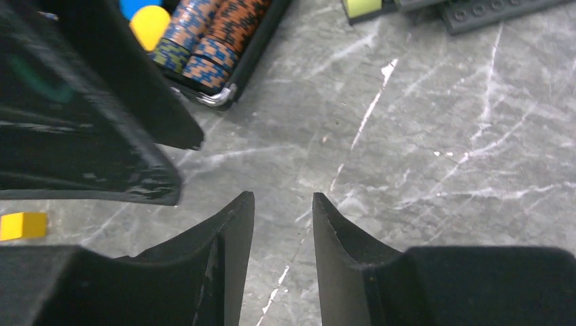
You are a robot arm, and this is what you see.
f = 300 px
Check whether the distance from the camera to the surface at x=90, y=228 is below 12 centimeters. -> Nope
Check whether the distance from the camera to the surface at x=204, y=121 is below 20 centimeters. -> Nope
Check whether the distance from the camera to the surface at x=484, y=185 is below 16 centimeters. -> Nope
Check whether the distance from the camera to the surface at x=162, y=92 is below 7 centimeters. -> Nope
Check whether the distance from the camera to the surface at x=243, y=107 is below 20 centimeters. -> Nope
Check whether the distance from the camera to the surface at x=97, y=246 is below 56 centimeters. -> Yep
